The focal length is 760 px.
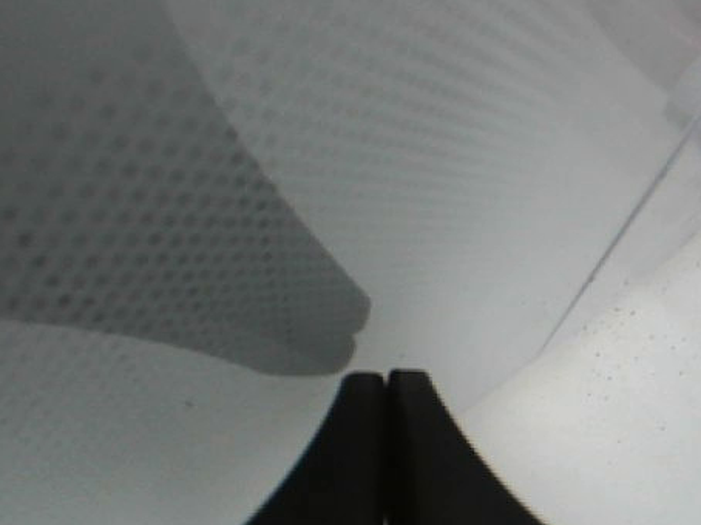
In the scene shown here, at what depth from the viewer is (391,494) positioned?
0.322 feet

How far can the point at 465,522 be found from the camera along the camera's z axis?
0.251 feet

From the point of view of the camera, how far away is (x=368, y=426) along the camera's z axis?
9.7 cm

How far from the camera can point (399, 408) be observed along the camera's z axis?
103 mm

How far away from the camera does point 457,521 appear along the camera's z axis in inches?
3.02

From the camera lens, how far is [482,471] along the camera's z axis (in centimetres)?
8.7
